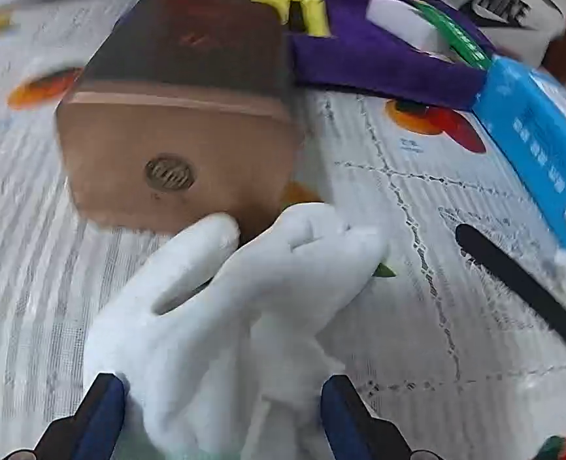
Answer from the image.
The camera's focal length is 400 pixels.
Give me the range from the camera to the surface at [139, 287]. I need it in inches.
Around 4.5in.
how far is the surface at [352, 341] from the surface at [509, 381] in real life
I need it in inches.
Around 3.1in.
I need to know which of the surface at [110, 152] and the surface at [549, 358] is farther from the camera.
The surface at [549, 358].
